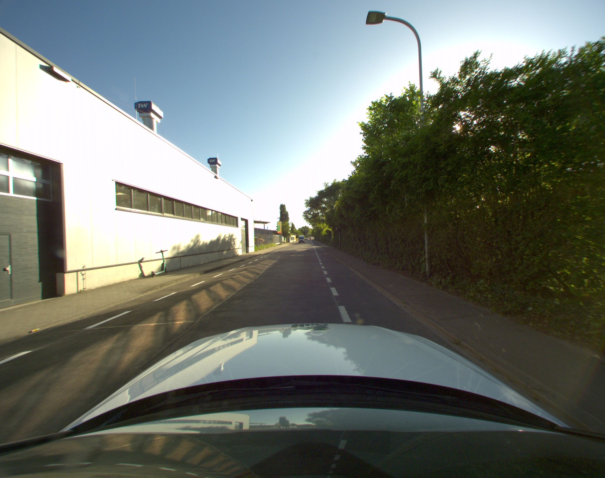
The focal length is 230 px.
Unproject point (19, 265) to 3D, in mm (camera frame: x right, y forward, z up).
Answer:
(-8089, 6386, -789)

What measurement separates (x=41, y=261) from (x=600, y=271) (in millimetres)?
12921

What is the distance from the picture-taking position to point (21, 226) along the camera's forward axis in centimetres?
647

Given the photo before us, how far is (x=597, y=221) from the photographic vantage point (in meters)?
3.37

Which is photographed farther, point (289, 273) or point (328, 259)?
point (328, 259)

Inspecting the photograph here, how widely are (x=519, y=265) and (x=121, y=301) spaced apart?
10068 mm

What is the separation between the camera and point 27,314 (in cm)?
565

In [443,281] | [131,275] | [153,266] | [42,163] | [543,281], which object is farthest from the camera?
[153,266]

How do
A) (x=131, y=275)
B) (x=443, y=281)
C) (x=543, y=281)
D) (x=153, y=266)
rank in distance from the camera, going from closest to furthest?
1. (x=543, y=281)
2. (x=443, y=281)
3. (x=131, y=275)
4. (x=153, y=266)

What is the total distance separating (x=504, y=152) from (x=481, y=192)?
0.81 meters

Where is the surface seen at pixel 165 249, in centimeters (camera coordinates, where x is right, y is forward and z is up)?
(-717, 1149, -61)

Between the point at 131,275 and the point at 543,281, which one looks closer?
the point at 543,281

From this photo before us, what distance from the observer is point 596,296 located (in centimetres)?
324

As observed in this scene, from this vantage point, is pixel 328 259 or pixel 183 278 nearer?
pixel 183 278

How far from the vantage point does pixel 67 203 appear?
7.49 m

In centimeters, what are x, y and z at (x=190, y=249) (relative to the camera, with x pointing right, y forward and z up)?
(-771, 1502, -80)

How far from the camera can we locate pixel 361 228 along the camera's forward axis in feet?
52.7

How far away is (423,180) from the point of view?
6.07m

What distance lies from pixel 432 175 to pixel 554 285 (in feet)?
10.4

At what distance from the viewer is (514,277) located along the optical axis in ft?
14.7

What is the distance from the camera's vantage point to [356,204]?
11685 mm

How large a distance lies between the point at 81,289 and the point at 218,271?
527 cm

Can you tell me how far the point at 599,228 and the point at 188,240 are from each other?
1651 cm
